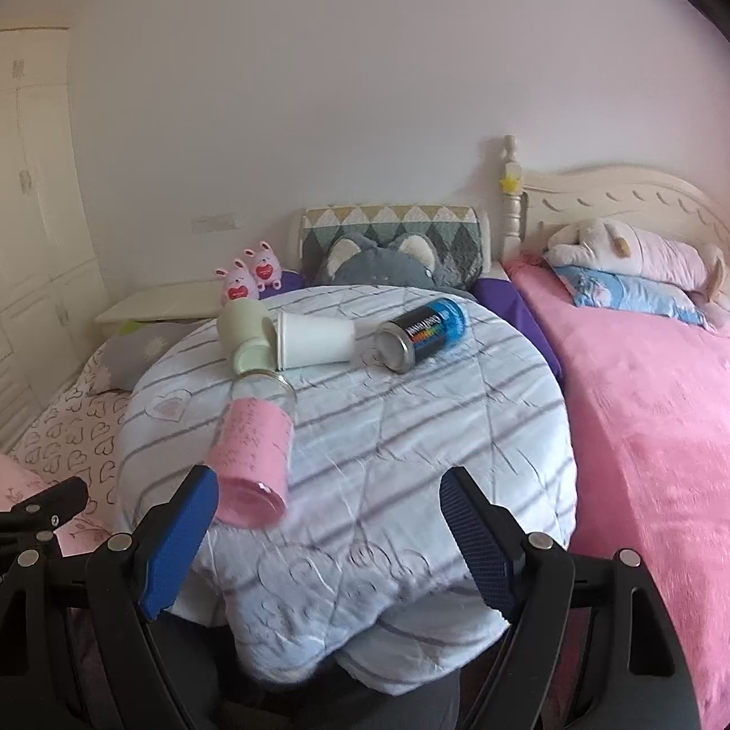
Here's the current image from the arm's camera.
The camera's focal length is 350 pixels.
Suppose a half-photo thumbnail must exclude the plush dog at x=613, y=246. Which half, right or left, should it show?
left
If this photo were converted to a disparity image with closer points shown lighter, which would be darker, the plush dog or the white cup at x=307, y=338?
the plush dog
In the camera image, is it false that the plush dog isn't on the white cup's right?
yes
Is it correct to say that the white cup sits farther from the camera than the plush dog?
no
